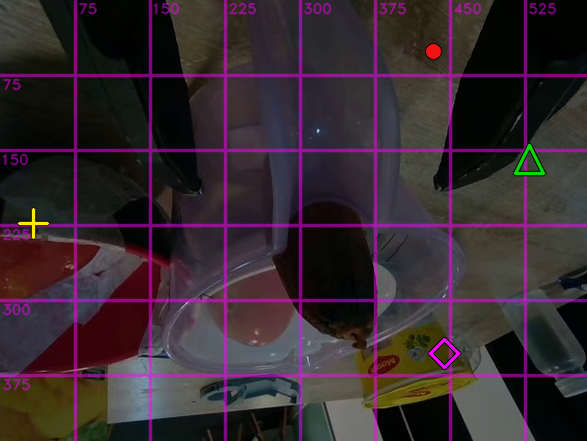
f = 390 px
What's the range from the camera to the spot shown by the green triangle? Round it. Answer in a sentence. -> In camera coordinates, the spot shown by the green triangle has a depth of 10 in.
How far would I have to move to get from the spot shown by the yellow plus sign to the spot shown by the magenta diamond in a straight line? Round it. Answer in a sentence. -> The real-world distance between the spot shown by the yellow plus sign and the spot shown by the magenta diamond is approximately 12 in.
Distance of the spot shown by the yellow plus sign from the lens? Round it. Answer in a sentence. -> From the lens, the spot shown by the yellow plus sign is about 5 in away.
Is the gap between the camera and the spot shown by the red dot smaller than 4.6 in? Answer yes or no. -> No.
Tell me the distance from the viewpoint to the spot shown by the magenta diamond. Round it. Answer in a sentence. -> The distance from the camera to the spot shown by the magenta diamond is 13 in.
